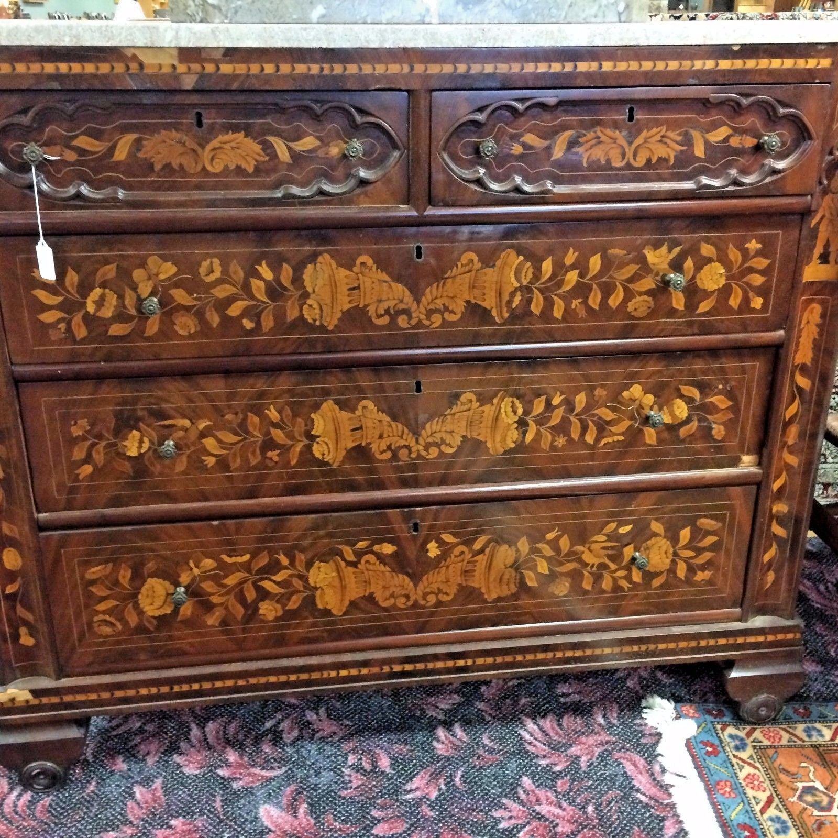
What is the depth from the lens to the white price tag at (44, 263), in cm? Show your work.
Opposite edges: (42, 238), (48, 281)
Real size parallel to the image plane ≈ 5.5 cm
Size in the image = √((48 - 42)² + (281 - 238)²) = 43 px
Focal length ≈ 840 px
Depth = focal length × real size / size in the image = 840 × 5.5 / 43 = 107.4 cm
